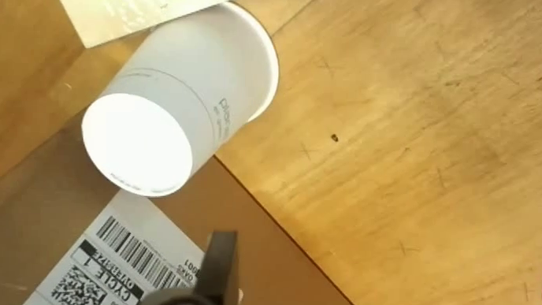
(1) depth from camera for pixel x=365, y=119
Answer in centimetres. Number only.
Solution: 37.0
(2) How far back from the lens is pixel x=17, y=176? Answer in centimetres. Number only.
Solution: 29.6
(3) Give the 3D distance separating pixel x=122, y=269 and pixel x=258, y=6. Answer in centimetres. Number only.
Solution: 17.2
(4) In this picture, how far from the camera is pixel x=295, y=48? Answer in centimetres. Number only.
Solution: 35.9
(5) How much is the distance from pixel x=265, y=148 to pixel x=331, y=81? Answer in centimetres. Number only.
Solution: 7.2
